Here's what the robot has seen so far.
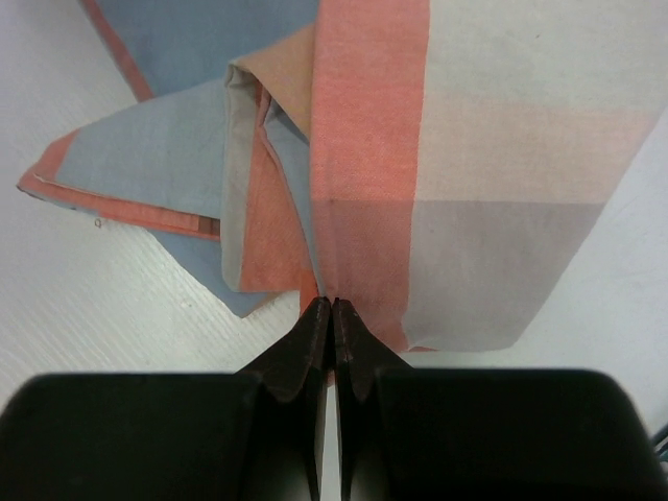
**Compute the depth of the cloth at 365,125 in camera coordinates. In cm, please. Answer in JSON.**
{"value_cm": 14.9}

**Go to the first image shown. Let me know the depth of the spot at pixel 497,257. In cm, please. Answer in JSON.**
{"value_cm": 16.6}

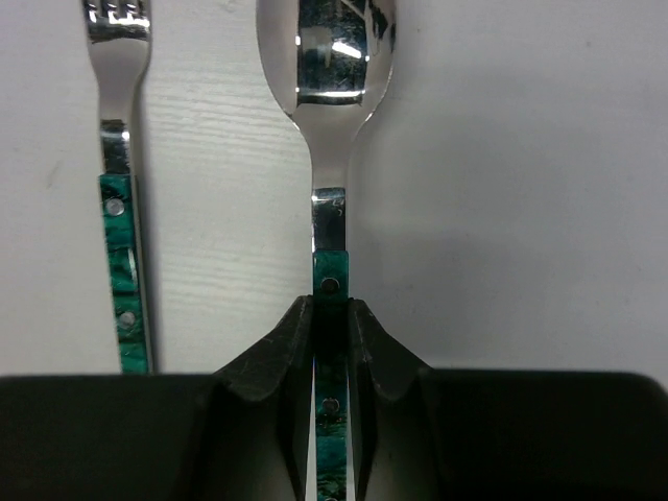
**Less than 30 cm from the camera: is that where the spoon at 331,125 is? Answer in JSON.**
{"value": true}

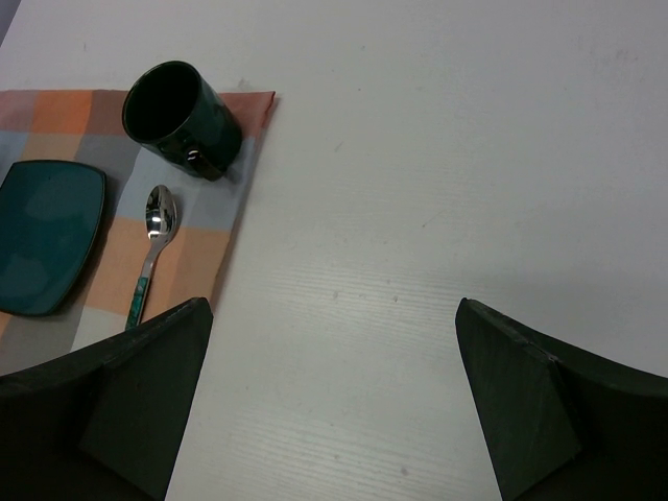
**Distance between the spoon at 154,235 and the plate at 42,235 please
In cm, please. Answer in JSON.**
{"value_cm": 15.3}

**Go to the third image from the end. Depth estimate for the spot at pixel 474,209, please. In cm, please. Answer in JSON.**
{"value_cm": 15.8}

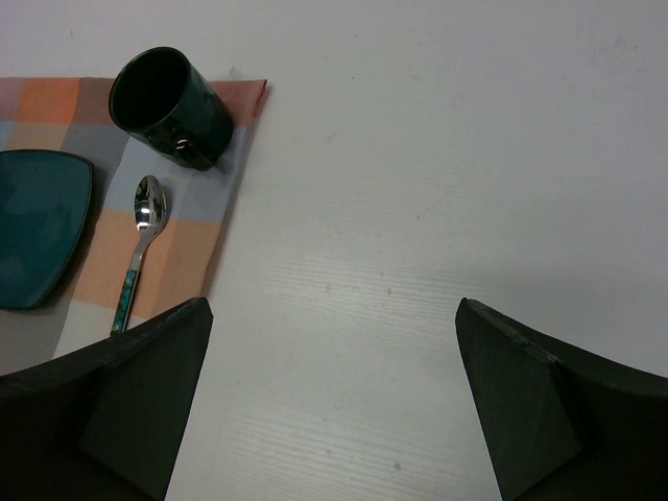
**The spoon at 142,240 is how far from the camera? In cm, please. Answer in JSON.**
{"value_cm": 41.9}

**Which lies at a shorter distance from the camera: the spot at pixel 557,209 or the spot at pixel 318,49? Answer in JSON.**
{"value": "spot at pixel 557,209"}

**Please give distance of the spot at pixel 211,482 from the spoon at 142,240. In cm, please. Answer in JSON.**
{"value_cm": 23.8}

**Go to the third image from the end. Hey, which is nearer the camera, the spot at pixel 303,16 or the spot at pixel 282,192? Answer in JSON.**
{"value": "spot at pixel 303,16"}

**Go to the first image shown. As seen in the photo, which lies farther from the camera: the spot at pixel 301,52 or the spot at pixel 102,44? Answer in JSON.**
{"value": "spot at pixel 102,44"}

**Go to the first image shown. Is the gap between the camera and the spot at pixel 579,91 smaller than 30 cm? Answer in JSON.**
{"value": true}

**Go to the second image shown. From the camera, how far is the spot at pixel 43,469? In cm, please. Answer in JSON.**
{"value_cm": 2.9}

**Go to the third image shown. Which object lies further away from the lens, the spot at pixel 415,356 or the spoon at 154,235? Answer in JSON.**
{"value": "spoon at 154,235"}

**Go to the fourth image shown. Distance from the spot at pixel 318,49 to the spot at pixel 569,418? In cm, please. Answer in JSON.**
{"value_cm": 43.1}

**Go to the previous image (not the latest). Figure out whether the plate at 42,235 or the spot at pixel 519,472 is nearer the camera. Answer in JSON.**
{"value": "spot at pixel 519,472"}

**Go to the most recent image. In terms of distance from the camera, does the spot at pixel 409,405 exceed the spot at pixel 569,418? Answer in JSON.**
{"value": true}

